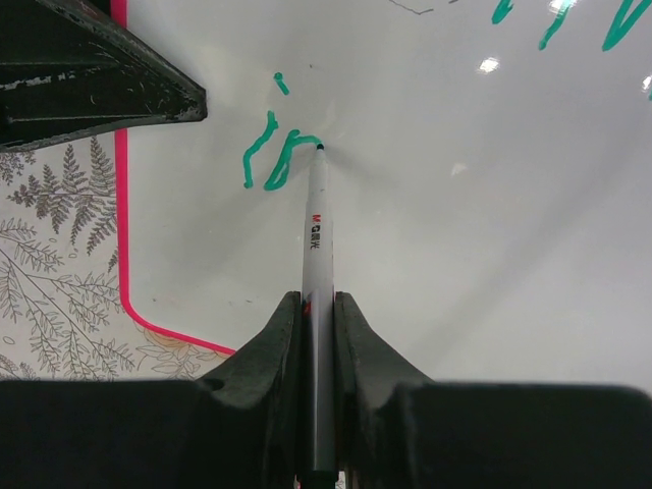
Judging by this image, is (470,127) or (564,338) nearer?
(470,127)

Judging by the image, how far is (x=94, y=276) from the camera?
29.6 cm

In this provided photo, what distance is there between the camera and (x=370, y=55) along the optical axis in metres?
0.16

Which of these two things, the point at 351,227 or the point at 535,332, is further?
the point at 535,332

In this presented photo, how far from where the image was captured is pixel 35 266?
11.48 inches

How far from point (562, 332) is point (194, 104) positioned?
21.8cm

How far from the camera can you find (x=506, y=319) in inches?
9.33

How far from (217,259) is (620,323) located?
0.21 metres

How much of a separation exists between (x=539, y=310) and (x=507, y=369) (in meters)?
0.05

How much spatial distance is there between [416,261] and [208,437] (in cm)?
18.7

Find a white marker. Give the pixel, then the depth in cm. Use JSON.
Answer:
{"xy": [317, 224], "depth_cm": 15.3}

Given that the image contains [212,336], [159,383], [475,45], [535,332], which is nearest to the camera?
[159,383]

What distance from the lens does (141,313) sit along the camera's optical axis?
0.27 m

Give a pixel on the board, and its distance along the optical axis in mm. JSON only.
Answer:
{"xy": [517, 224], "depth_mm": 198}

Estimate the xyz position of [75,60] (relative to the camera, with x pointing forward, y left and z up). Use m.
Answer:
(0.151, 0.087, 0.064)

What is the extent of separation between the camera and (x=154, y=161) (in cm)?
20.0

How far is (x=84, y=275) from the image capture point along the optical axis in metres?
0.30

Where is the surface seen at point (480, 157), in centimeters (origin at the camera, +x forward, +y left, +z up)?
(18.0, -6.3, 3.5)

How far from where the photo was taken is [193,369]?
0.30m
